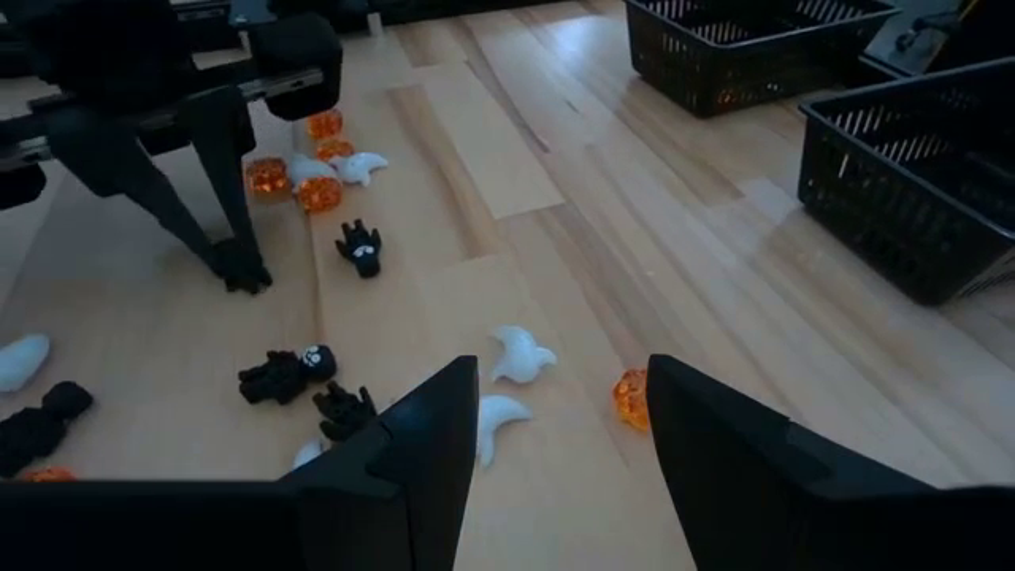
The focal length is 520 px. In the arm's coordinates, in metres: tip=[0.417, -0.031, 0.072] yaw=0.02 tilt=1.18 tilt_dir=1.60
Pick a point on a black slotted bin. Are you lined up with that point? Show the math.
Black slotted bin: pixel (731, 54)
Spot straight below the gripper: (549, 529)
Error right in the picture ≈ 0.122 m
Error up in the picture ≈ 0.257 m
Picture right, in the arm's axes = (cos(yaw), sin(yaw)) = (cos(0.02), sin(0.02)) = (1.000, 0.020)
Picture up, in the arm's axes = (-sin(yaw), cos(yaw)) = (-0.020, 1.000)
Move = error right * picture right + error up * picture up = 0.122 * (1.000, 0.020) + 0.257 * (-0.020, 1.000) = (0.117, 0.259) m
Goal = tip + move = (0.417, -0.031) + (0.117, 0.259) = (0.534, 0.228) m
Length of the move = sqrt(0.117^2 + 0.259^2) = 0.284 m
Lined up (within 0.02 m)? 0.284 >= 0.02, so no
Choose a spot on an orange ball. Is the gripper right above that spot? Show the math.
Orange ball: pixel (628, 390)
Spot straight below the gripper: (549, 529)
Error right in the picture ≈ 0.032 m
Error up in the picture ≈ 0.048 m
Picture right, in the arm's axes = (cos(yaw), sin(yaw)) = (cos(0.02), sin(0.02)) = (1.000, 0.020)
Picture up, in the arm's axes = (-sin(yaw), cos(yaw)) = (-0.020, 1.000)
Move = error right * picture right + error up * picture up = 0.032 * (1.000, 0.020) + 0.048 * (-0.020, 1.000) = (0.031, 0.049) m
Goal = tip + move = (0.417, -0.031) + (0.031, 0.049) = (0.448, 0.018) m
Length of the move = sqrt(0.031^2 + 0.049^2) = 0.058 m
Lined up (within 0.02 m)? 0.058 >= 0.02, so no
